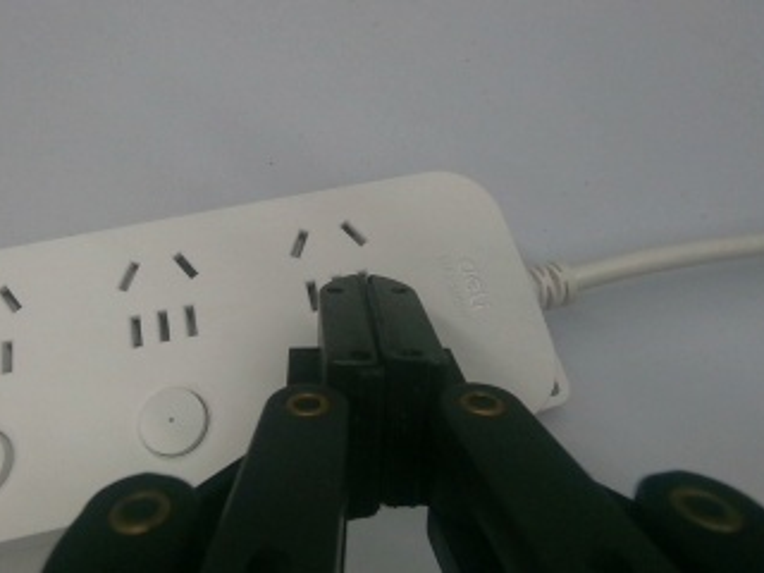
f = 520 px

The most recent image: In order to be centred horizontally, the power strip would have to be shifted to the right.
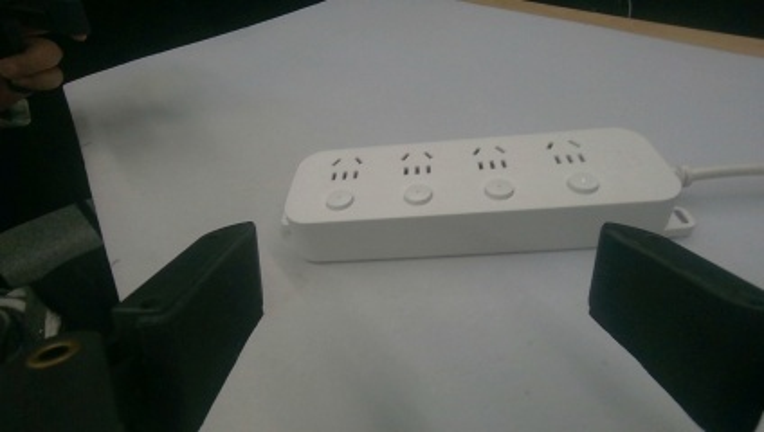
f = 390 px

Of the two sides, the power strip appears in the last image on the right.
